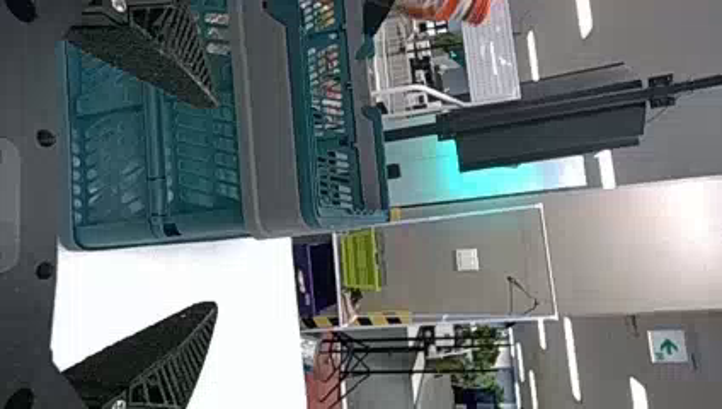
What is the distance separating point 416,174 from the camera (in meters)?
2.320

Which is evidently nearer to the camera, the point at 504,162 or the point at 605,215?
the point at 504,162

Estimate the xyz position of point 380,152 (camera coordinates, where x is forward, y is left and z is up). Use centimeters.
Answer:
(56.5, -2.1, 7.7)

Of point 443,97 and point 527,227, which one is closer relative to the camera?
point 443,97

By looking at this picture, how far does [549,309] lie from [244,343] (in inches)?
74.46

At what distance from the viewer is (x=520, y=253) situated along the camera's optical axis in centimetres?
212.9

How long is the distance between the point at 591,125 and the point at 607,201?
791 millimetres

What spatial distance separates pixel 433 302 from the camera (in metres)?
2.237

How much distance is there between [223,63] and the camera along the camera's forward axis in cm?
30.5

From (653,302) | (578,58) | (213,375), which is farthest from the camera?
(578,58)

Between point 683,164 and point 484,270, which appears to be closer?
point 484,270

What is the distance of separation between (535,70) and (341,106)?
19.261ft

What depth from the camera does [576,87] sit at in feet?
4.832

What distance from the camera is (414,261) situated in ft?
7.513

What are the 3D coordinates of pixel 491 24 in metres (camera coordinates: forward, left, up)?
(1.536, -0.521, 0.745)

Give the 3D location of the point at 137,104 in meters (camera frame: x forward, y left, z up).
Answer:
(0.317, 0.198, 0.085)

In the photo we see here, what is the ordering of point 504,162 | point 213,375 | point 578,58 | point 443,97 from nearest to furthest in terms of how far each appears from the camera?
point 213,375
point 443,97
point 504,162
point 578,58

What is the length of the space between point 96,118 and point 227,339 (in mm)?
354

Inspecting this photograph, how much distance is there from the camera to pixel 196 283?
1.628 feet

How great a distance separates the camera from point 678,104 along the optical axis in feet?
8.556

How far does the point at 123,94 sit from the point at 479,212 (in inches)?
77.30

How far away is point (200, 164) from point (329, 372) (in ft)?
9.705

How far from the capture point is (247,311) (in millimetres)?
606
